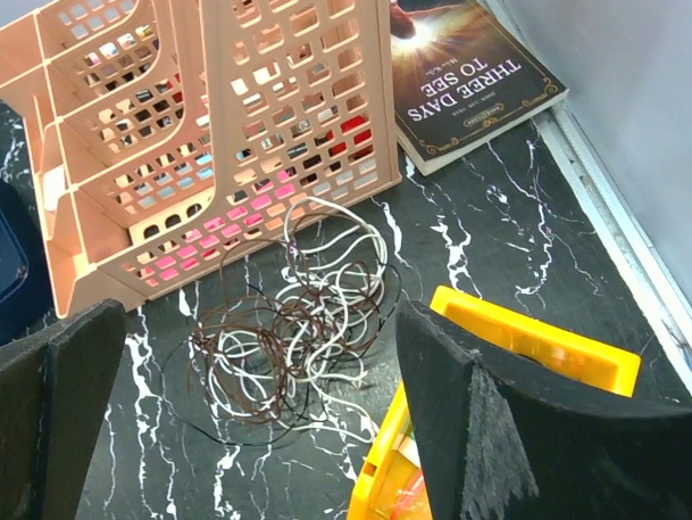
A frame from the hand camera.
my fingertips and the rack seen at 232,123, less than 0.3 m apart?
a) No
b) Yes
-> b)
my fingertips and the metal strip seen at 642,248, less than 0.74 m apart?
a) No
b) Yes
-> b)
